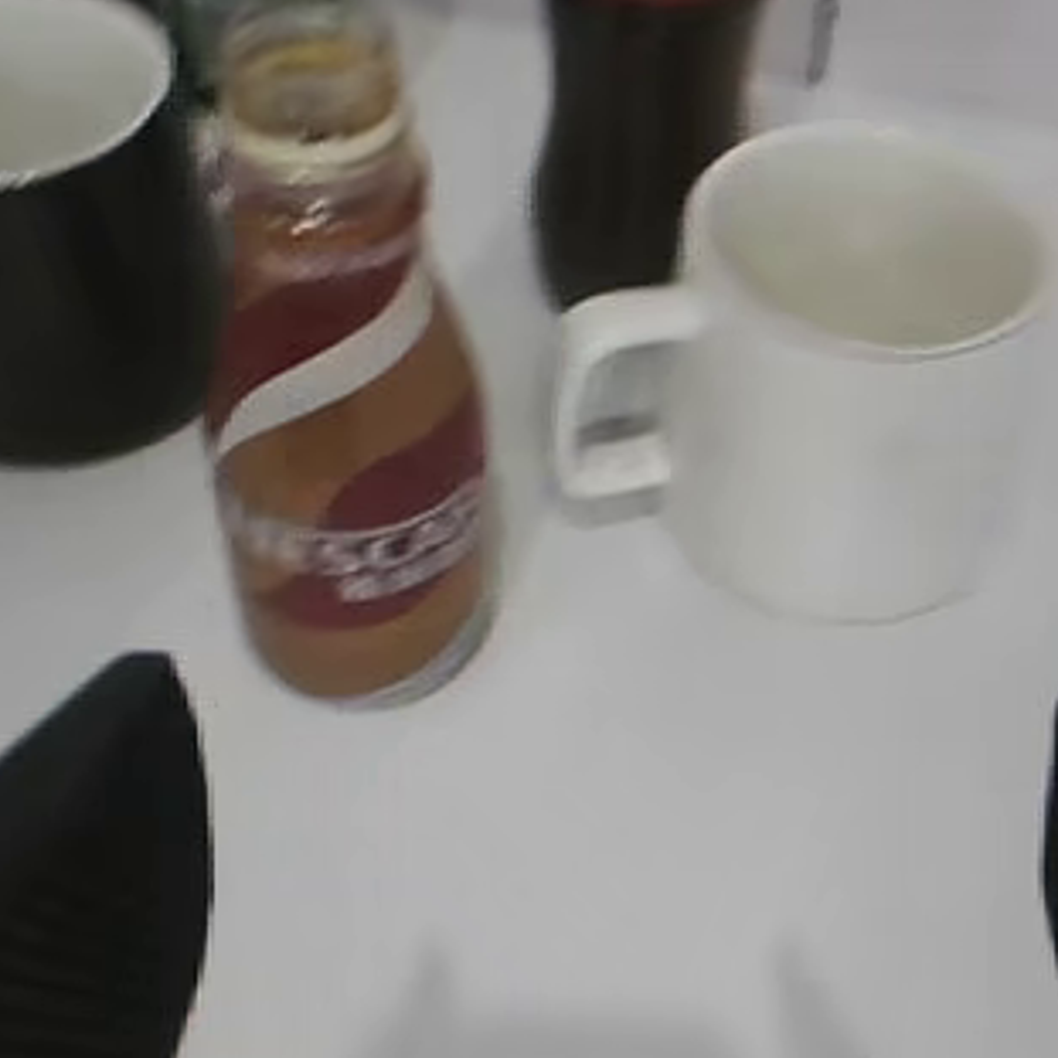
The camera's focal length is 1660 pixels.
[request] Would sliding the glossy white mug leftward in the image start closing the horizontal gap to the coffee?
[reply] Yes.
[request] After img = np.fliplr(img), which side of the glossy white mug is the coffee on, left or right?
[reply] Right.
